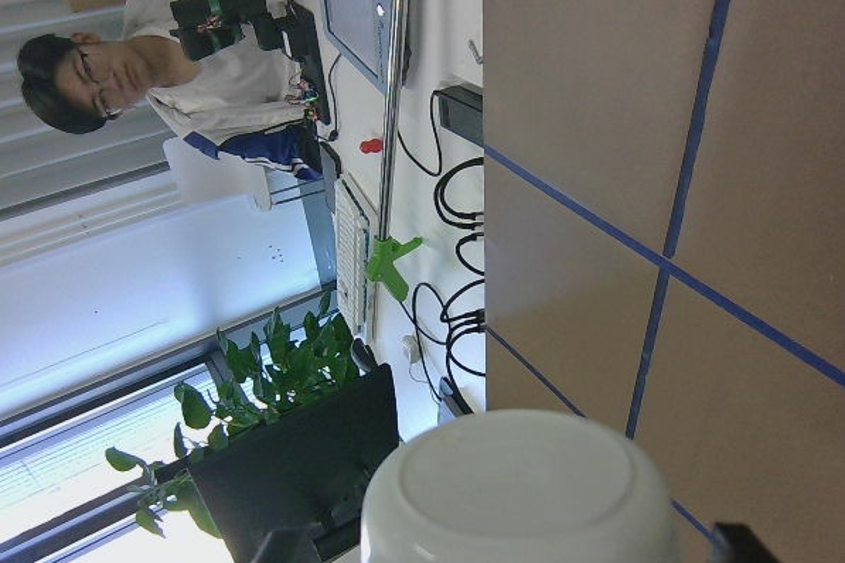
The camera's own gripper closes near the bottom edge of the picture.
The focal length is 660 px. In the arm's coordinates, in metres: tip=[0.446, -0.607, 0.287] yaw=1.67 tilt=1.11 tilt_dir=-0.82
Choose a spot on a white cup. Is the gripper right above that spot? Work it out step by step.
White cup: at (517, 524)
Where the gripper would land: right of the image
Error right in the image ≈ 0.018 m (measured parallel to the ground, though from here the point appears left of the landing spot)
Error up in the image ≈ 0.042 m
Image right, in the arm's axes = (cos(yaw), sin(yaw)) = (cos(1.67), sin(1.67)) = (-0.099, 0.995)
Image up, in the arm's axes = (-sin(yaw), cos(yaw)) = (-0.995, -0.099)
Move = error right × image right + error up × image up = 0.018 × (-0.099, 0.995) + 0.042 × (-0.995, -0.099) = (-0.044, 0.014) m
New position = tip + move = (0.446, -0.607) + (-0.044, 0.014) = (0.402, -0.593) m
Distance to move = √((-0.044)² + 0.014²) = 0.046 m
Lined up (within 0.02 m)? 0.046 ≥ 0.02, so no
